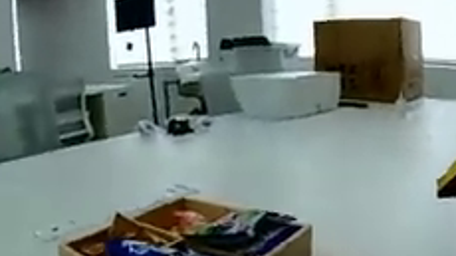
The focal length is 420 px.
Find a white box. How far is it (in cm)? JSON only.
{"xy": [264, 94], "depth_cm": 145.9}
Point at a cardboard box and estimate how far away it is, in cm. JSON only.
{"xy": [379, 60], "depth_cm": 175.9}
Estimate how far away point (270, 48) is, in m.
2.50
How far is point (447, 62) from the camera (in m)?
2.17
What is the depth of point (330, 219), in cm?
57.6
